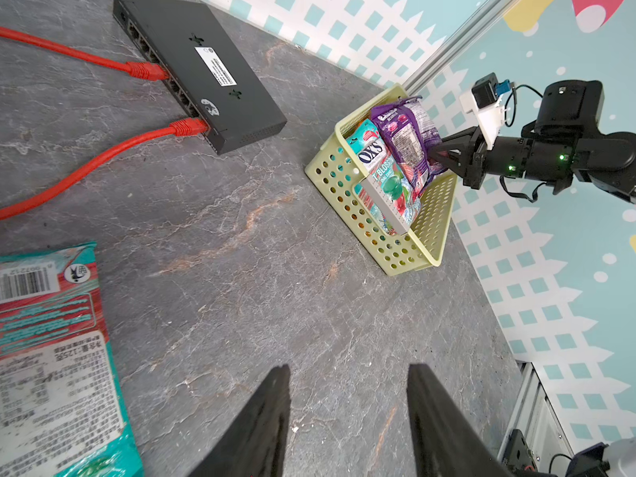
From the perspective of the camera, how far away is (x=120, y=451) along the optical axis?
6.79 inches

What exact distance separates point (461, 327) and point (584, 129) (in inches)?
13.20

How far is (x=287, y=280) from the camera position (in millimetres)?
291

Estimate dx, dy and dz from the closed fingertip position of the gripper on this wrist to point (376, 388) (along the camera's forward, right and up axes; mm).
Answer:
(211, 59, -114)

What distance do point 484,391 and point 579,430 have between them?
33.2 cm

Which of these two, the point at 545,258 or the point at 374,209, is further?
the point at 545,258

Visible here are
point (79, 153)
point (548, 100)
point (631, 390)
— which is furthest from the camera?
point (631, 390)

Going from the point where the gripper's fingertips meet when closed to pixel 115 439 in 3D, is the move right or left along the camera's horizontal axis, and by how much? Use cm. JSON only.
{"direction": "left", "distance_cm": 12.7}

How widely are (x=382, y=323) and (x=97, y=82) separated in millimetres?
378

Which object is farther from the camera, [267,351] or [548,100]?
[548,100]

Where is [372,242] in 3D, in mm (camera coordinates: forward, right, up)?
(369, 79, -5)

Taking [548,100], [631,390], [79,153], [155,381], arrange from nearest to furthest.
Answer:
[155,381]
[79,153]
[548,100]
[631,390]

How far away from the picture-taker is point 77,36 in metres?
0.256

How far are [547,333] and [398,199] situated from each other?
19.96 inches

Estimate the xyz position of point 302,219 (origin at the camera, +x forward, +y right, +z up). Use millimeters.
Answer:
(335, -17, 23)

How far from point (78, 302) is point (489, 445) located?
527mm

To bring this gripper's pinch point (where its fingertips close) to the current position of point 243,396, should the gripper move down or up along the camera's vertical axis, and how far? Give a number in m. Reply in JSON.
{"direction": "down", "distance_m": 0.073}

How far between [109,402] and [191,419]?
0.176 ft

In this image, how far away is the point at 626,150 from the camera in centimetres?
27.9

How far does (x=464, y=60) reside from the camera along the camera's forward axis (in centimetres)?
63.1

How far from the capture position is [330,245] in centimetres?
34.8

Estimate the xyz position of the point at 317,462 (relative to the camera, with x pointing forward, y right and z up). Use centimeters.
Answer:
(24.2, 0.1, -18.5)

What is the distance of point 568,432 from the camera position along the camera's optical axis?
54.5 cm

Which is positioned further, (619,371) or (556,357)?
(556,357)

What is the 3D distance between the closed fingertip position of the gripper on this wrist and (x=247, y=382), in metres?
0.166

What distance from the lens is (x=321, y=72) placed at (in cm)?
49.1

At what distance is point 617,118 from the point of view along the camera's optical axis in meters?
0.437
